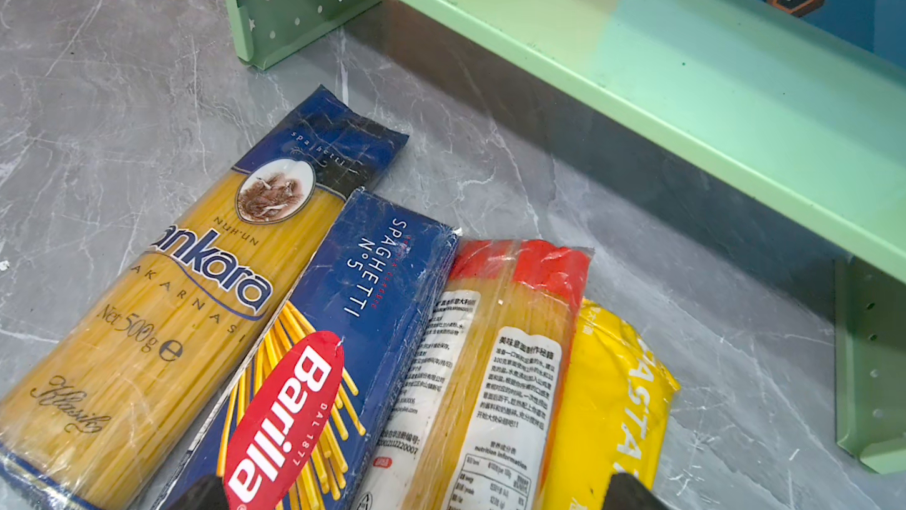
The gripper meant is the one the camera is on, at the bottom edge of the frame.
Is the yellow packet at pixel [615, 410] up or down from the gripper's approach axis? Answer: Down
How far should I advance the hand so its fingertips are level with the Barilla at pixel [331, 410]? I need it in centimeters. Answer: Roughly 7.5 cm
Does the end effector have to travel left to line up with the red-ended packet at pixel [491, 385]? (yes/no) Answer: No
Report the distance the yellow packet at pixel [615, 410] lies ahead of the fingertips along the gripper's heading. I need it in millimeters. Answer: Roughly 97 mm
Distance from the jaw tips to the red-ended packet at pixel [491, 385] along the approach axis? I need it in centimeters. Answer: Roughly 8.9 cm
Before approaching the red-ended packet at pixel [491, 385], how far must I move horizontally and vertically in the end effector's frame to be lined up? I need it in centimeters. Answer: Right by 3.5 cm, down by 5.4 cm
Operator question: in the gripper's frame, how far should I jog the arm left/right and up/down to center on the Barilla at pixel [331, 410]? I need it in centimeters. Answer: Left by 3.8 cm, down by 5.4 cm
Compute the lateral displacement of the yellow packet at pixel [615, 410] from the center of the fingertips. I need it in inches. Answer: Right by 4.0 in
